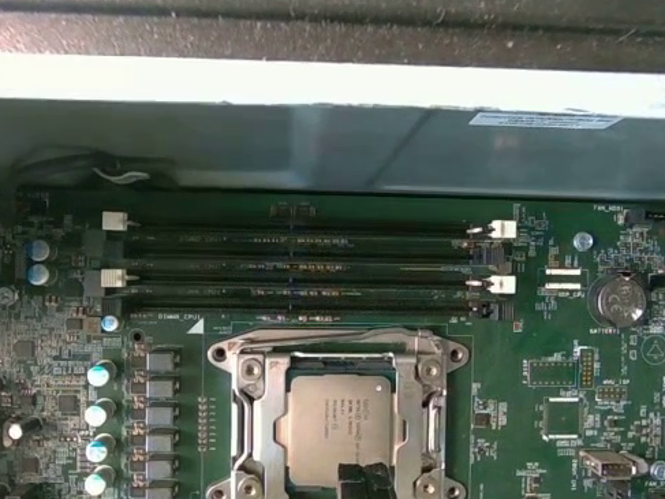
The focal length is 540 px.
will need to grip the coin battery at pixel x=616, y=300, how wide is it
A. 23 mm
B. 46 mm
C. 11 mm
A
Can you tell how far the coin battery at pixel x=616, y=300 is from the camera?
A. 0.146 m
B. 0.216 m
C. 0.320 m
B
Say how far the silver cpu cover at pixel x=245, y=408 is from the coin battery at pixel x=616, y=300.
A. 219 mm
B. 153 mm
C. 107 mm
B
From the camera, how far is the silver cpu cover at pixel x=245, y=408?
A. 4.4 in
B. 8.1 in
B
